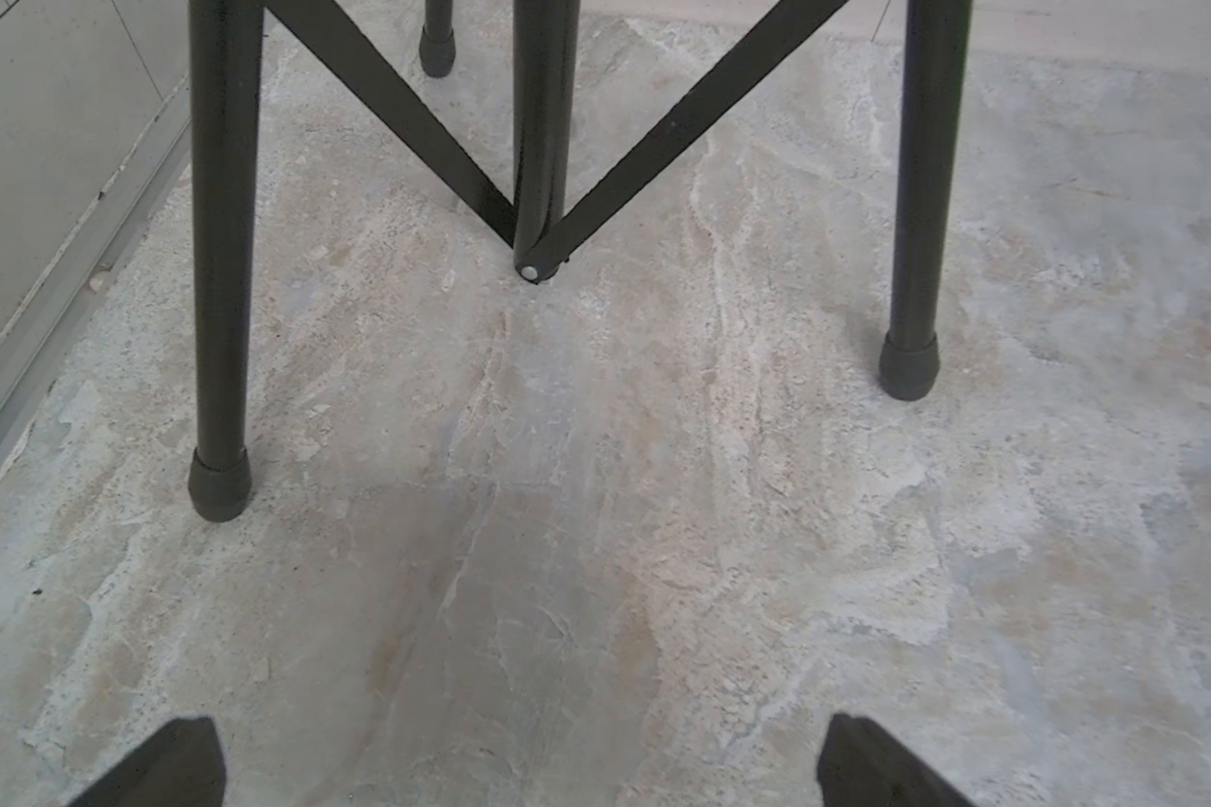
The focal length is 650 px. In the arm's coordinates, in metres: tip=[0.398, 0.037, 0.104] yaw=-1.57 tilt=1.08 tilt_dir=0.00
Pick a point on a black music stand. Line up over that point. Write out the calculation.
Black music stand: at (222, 163)
Going straight down, the gripper lands at: (530, 776)
Gap right in the picture ≈ -0.069 m
Gap up in the picture ≈ 0.103 m
Picture right, in the arm's axes = (cos(yaw), sin(yaw)) = (cos(-1.57), sin(-1.57)) = (0.001, -1.000)
Picture up, in the arm's axes = (-sin(yaw), cos(yaw)) = (1.000, 0.001)
Move = gap right × picture right + gap up × picture up = -0.069 × (0.001, -1.000) + 0.103 × (1.000, 0.001) = (0.103, 0.069) m
Goal = tip + move = (0.398, 0.037) + (0.103, 0.069) = (0.501, 0.106) m
Distance to move = √(0.103² + 0.069²) = 0.124 m
Lined up already (within 0.02 m)? 0.124 ≥ 0.02, so no
